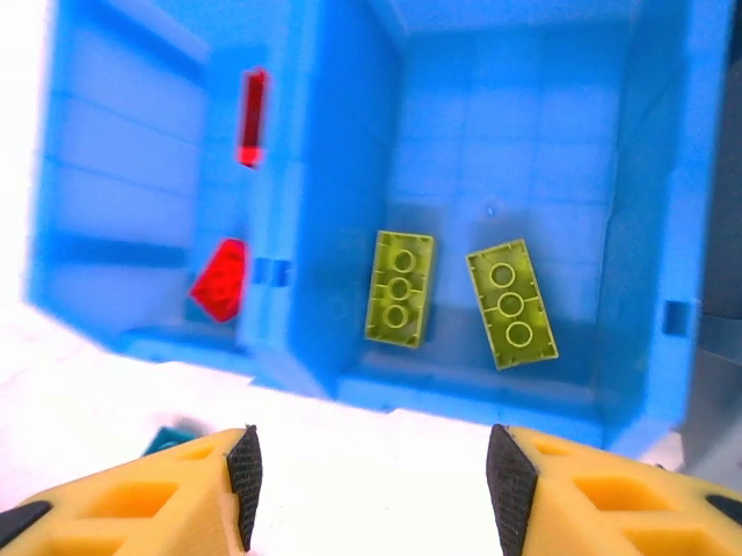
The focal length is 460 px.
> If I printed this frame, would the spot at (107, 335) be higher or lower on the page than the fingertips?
higher
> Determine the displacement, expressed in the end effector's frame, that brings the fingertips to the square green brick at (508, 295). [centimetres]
right 7.4, down 4.3, forward 14.7
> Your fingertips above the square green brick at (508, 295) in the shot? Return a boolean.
false
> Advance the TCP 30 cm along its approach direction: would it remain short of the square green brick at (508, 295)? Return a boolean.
false
